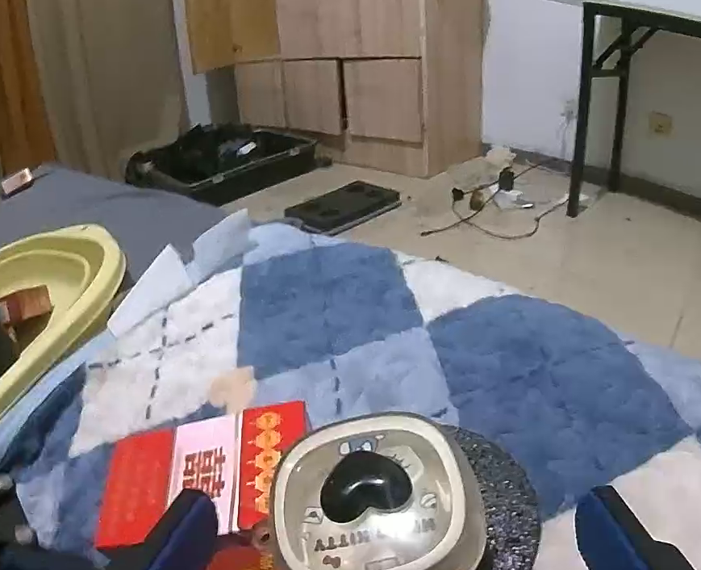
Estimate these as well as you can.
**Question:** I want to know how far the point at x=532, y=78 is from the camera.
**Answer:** 1778 millimeters

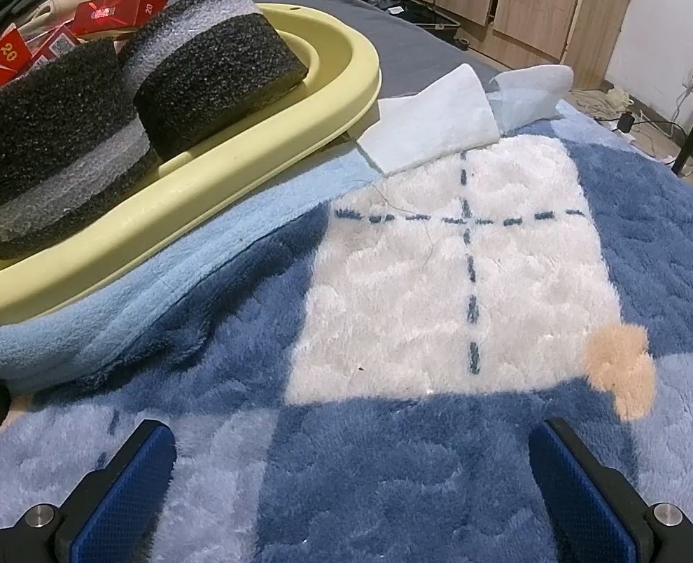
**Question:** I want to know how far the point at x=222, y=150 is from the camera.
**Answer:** 128 millimeters

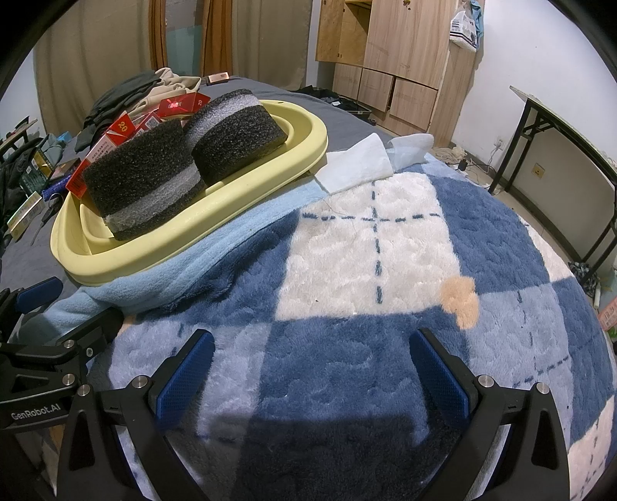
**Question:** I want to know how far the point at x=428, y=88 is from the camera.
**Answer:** 1110 millimeters

